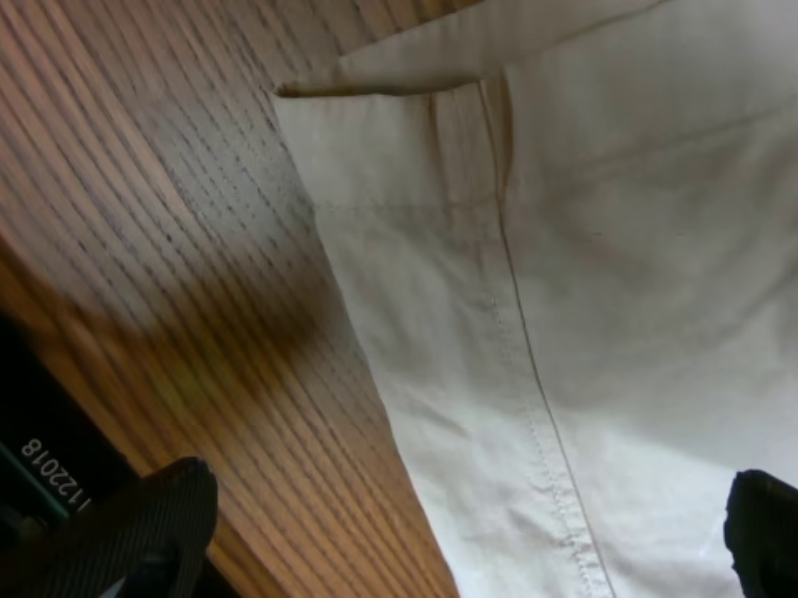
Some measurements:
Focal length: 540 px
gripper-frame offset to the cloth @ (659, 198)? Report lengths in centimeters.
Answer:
Shift 4.7 centimetres to the right, 3.6 centimetres up and 6.2 centimetres forward.
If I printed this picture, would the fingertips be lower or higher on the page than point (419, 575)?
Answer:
The fingertips are higher in the picture.
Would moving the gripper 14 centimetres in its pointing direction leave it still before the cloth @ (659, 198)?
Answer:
No.
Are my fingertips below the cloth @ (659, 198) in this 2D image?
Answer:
Yes.
